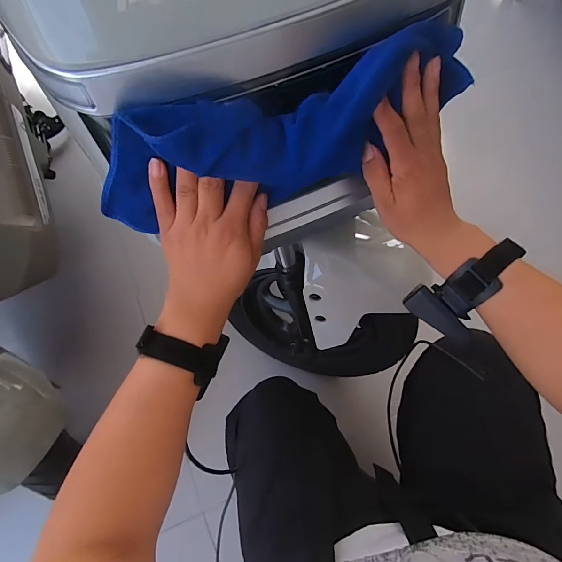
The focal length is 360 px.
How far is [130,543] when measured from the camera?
0.833ft

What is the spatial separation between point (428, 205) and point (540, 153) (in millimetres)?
1880

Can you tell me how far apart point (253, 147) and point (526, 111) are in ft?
6.476

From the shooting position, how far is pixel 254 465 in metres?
0.567

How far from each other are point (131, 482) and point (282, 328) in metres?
0.535

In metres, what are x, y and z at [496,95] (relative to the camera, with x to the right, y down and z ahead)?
(1.039, -0.896, 1.746)

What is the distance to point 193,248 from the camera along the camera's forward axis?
12.17 inches

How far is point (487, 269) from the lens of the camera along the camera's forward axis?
312 millimetres

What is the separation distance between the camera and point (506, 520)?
0.494 metres

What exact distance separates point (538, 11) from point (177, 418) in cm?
200.9

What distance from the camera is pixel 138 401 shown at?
0.283 metres

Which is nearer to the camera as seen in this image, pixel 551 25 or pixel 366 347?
pixel 366 347

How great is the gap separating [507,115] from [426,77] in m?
1.857

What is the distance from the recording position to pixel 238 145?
0.813ft

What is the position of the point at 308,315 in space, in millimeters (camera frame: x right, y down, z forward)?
(43, 53, 564)

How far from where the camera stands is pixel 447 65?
0.310m

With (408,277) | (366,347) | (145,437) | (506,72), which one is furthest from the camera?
(506,72)

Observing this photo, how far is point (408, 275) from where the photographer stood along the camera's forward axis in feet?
1.823

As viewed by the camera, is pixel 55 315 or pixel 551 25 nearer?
pixel 55 315

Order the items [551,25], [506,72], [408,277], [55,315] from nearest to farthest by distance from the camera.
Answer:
1. [408,277]
2. [55,315]
3. [551,25]
4. [506,72]

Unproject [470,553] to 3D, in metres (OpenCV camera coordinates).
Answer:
(0.128, 0.184, 0.244)

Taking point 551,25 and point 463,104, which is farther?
point 463,104

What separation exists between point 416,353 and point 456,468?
183 mm
